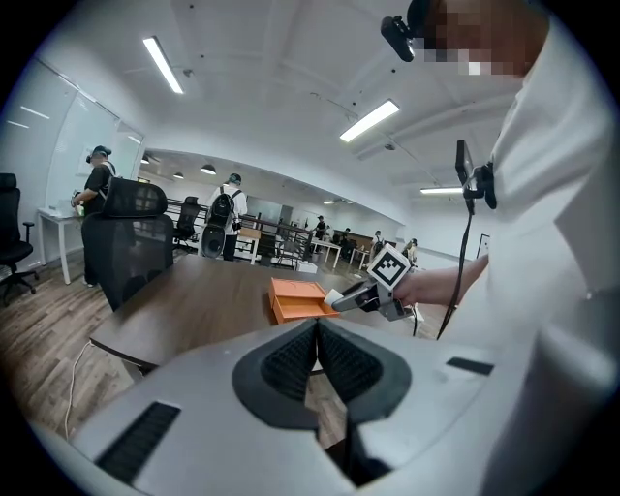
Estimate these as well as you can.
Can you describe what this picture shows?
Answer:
A fisheye view from a gripper shows a person in white at a table in a bright, open office-like room, with other people working in the background.
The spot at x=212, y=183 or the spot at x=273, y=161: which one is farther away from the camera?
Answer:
spot at x=212, y=183
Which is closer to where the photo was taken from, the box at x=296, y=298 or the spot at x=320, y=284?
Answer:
box at x=296, y=298
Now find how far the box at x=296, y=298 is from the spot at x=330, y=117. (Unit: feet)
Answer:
10.8
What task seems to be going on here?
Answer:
Handling an open container with hand-held grippers
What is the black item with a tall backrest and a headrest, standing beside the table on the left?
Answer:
An office chair
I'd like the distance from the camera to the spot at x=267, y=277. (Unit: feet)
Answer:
2.8
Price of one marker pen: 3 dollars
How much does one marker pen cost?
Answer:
One marker pen costs 3 dollars.
